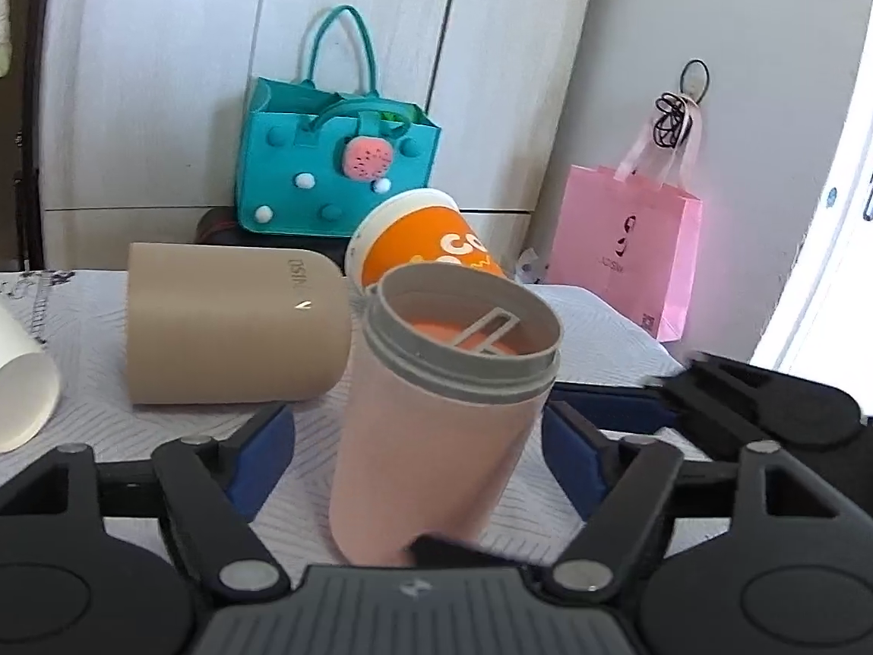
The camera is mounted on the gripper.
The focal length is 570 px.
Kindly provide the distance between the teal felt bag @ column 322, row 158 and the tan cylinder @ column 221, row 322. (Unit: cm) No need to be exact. 60cm
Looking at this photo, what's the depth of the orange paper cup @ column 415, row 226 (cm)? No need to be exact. 34cm
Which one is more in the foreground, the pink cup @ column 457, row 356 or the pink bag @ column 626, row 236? the pink cup
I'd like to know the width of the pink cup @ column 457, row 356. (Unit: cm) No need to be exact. 6cm
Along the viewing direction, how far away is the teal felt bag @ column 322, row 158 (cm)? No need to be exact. 80cm
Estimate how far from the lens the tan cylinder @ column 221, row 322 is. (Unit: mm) 230mm
